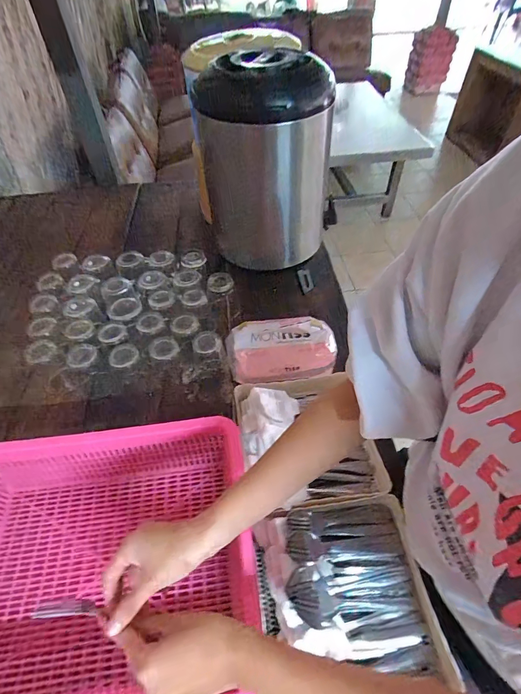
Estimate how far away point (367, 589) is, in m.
0.422
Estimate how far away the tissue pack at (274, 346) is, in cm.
69.1
